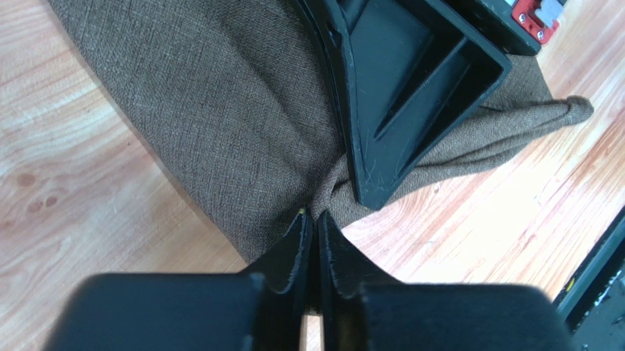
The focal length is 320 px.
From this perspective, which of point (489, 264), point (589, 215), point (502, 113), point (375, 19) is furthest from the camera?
point (589, 215)

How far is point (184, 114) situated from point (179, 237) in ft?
0.176

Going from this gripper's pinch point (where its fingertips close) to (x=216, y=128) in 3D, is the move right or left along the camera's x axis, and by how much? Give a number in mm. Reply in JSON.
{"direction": "left", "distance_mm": 43}

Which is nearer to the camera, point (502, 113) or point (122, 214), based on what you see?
point (122, 214)

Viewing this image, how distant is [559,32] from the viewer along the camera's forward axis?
220 mm

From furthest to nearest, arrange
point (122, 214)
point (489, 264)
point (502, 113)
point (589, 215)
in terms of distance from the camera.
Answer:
point (589, 215) > point (489, 264) > point (502, 113) > point (122, 214)

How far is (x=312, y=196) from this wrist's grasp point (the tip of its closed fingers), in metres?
0.011

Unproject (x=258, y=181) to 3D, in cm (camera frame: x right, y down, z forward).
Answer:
(-2.6, 0.1, 14.3)

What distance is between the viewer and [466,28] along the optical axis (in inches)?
4.05

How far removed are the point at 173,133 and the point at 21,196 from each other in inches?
2.35

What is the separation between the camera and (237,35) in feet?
0.457

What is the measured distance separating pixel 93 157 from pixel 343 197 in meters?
0.106

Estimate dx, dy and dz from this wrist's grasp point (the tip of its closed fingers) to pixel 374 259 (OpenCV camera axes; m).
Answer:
(0.033, 0.027, 0.030)

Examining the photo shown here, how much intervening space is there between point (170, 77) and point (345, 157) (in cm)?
8.3

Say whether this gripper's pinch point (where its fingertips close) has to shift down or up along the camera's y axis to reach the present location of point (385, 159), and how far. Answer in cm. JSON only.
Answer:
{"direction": "up", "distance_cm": 2.7}

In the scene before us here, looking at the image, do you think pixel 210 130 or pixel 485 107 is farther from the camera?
pixel 485 107

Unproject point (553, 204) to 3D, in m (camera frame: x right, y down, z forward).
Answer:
(0.176, 0.019, 0.232)

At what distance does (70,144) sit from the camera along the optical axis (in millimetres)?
123

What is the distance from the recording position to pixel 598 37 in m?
0.236

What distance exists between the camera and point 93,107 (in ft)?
0.411

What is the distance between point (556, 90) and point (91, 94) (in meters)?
0.281

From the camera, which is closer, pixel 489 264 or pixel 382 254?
pixel 382 254

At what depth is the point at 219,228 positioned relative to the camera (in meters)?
0.140

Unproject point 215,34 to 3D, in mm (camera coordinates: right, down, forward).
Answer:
(-44, -62, 137)

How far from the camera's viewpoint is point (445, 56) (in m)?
0.111

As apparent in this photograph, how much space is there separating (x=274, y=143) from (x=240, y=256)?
56 mm

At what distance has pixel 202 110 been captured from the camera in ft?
0.444
